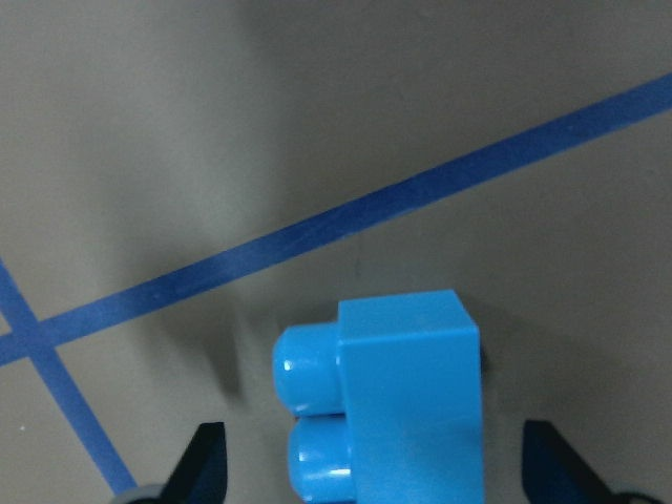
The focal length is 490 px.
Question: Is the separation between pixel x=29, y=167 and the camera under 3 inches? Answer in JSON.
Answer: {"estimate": false}

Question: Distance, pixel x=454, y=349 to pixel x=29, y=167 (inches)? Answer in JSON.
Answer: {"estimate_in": 5.1}

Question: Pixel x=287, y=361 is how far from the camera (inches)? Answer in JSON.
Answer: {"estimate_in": 5.3}

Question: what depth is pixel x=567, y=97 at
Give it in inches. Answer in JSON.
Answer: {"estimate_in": 5.5}

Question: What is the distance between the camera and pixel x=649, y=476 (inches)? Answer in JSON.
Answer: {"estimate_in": 7.2}

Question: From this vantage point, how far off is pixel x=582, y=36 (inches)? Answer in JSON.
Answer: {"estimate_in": 5.3}

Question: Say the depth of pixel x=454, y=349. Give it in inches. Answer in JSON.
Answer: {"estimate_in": 4.9}

